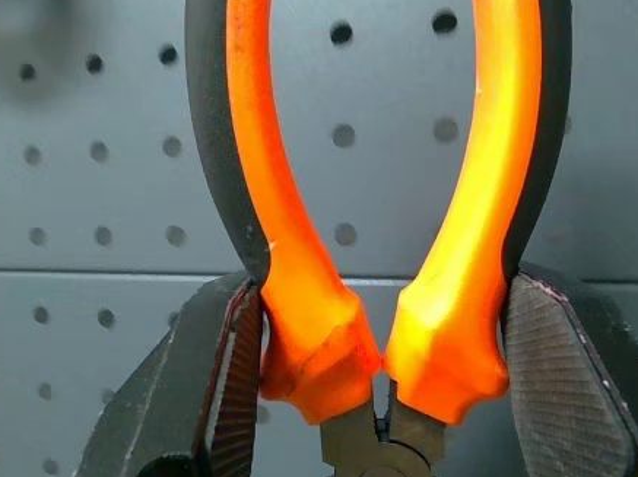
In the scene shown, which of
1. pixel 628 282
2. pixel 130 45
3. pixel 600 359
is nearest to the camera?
pixel 600 359

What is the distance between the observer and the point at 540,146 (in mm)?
79

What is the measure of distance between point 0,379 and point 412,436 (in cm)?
19.3

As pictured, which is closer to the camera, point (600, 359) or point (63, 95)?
point (600, 359)

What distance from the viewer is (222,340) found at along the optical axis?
74mm

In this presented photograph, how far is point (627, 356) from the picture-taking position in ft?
0.22

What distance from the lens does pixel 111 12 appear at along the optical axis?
0.20 m

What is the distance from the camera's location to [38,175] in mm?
212

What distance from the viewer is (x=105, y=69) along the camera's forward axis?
200 mm

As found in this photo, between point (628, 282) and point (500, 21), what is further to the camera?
point (628, 282)

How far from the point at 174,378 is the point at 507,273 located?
1.94 inches

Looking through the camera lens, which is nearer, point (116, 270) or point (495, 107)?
point (495, 107)

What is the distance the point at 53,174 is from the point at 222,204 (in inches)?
6.07

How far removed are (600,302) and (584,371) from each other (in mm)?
12

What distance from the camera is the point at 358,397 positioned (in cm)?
9.1

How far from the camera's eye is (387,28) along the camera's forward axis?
16.8 cm

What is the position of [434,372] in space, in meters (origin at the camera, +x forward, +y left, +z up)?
(0.086, -0.017, -0.020)

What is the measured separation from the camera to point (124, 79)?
0.20 metres

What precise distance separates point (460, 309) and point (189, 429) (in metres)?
0.04

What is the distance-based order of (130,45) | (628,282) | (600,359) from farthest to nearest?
(130,45) → (628,282) → (600,359)

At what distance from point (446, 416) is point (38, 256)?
0.18m

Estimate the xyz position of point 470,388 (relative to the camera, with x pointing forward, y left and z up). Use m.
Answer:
(0.088, -0.024, -0.023)

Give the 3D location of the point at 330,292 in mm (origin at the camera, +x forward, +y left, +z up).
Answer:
(86, -2, -8)
